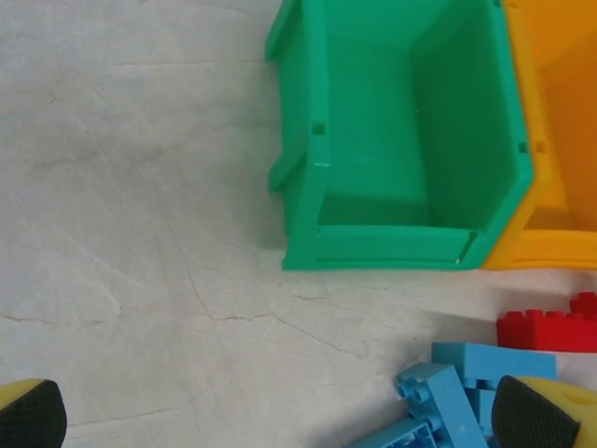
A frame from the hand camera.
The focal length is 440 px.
Question: How far does pixel (531, 417) lie from the point of view of this shot?
a. 0.052 metres
b. 0.082 metres
Answer: b

Question: How long would a straight line from pixel (238, 446) to pixel (393, 272) be?
a. 0.137 metres
b. 0.064 metres
c. 0.291 metres
d. 0.619 metres
Answer: a

Question: Compare pixel (393, 272) with pixel (203, 442): which one is closer to the camera?
a. pixel (393, 272)
b. pixel (203, 442)
Answer: b

Question: Tell me if pixel (121, 46) is nearer to the camera than 0.1 metres.
a. No
b. Yes
Answer: a

Question: Which is the far one, pixel (585, 434) or pixel (277, 346)?
a. pixel (277, 346)
b. pixel (585, 434)
Answer: a

Question: In the actual world, pixel (121, 46) is how far from pixel (585, 434)?
a. 0.282 metres
b. 0.151 metres
Answer: a

Question: Work out how far pixel (277, 346) is from pixel (203, 442).
a. 0.030 metres
b. 0.063 metres
Answer: b

Question: How far away does pixel (238, 446) sit from the point where this was shot?
a. 0.225 metres
b. 1.306 metres
c. 0.727 metres
d. 0.405 metres
Answer: a

